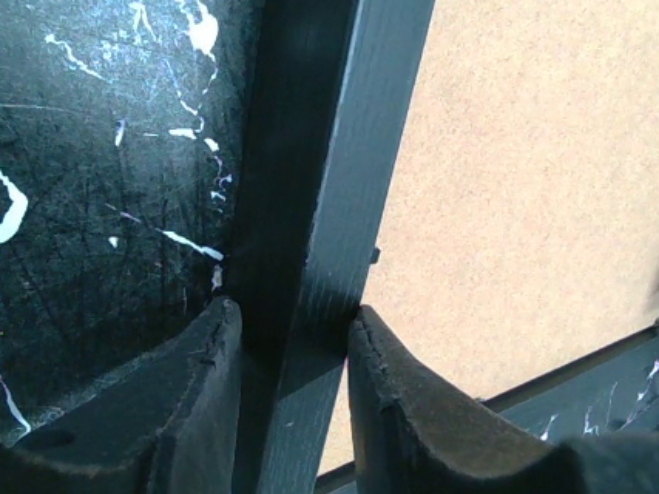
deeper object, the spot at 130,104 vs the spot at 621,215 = The spot at 621,215.
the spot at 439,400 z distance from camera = 8.9 cm.
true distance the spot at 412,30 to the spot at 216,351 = 6.6 cm.
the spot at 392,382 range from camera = 9.6 cm.
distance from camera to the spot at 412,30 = 11.9 cm.
